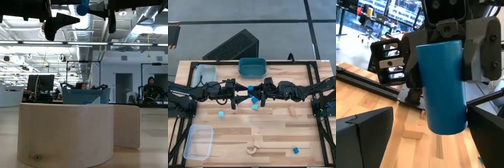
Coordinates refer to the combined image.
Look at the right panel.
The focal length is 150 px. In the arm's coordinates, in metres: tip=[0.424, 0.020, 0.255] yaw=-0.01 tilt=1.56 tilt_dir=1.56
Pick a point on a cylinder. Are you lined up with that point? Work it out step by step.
Cylinder: at (442, 89)
Spot straight below the gripper: (429, 113)
Gap right in the picture ≈ -0.001 m
Gap up in the picture ≈ -0.006 m, after correcting for the viewing angle (in raw pixels, the point is above the landing spot)
Picture right, in the arm's axes = (cos(yaw), sin(yaw)) = (cos(-0.01), sin(-0.01)) = (1.000, -0.010)
Picture up, in the arm's axes = (-sin(yaw), cos(yaw)) = (0.010, 1.000)
Move = gap right × picture right + gap up × picture up = -0.001 × (1.000, -0.010) + (-0.006) × (0.010, 1.000) = (-0.001, -0.006) m
New position = tip + move = (0.424, 0.020) + (-0.001, -0.006) = (0.423, 0.014) m
Length of the move = √((-0.001)² + (-0.006)²) = 0.006 m
Lined up (within 0.02 m)? 0.006 < 0.02, so yes
